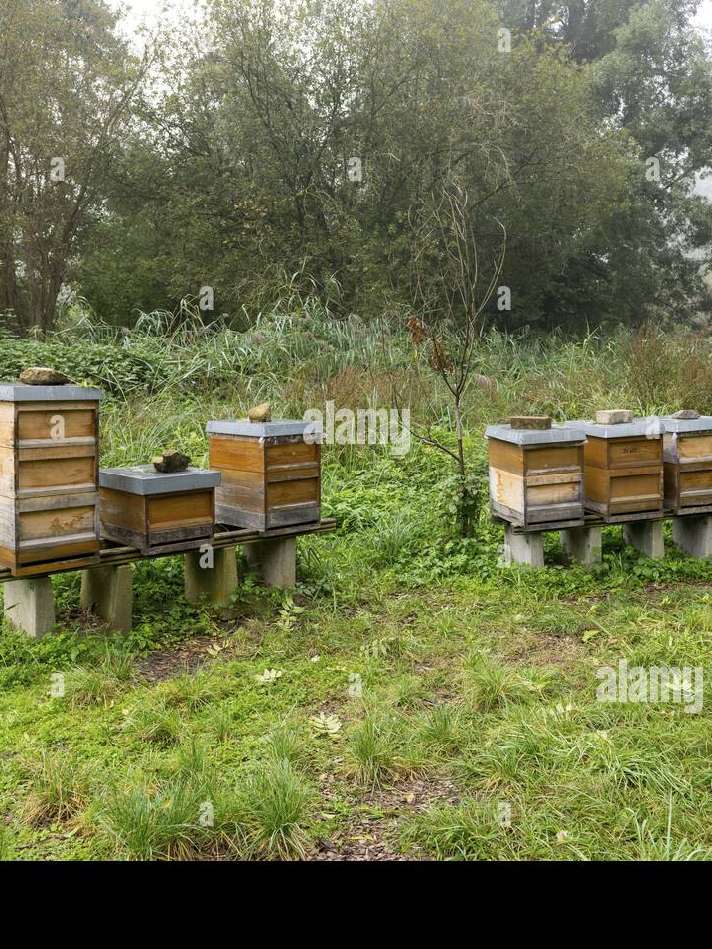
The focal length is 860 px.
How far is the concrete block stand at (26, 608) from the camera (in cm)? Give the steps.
Opposite edges: (35, 577), (35, 638)
Physical size ≈ 34.6 cm
Size in the image = 638 − 577 = 61 px
Depth = focal length × physical size ÷ size in the image = 860 × 34.6 ÷ 61 = 487.8 cm
